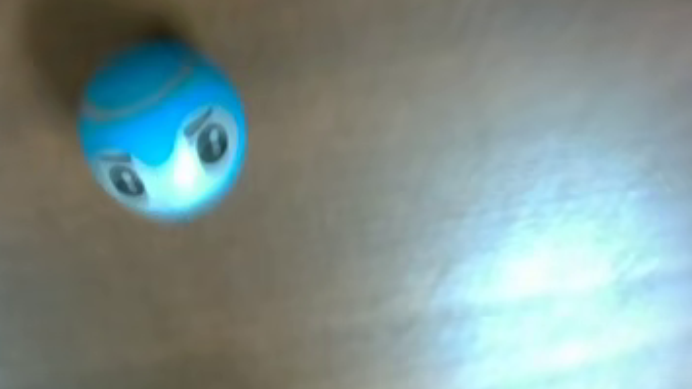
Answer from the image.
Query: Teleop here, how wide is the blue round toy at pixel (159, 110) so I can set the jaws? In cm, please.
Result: around 5.9 cm
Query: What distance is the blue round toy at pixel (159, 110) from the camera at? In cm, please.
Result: around 20.2 cm
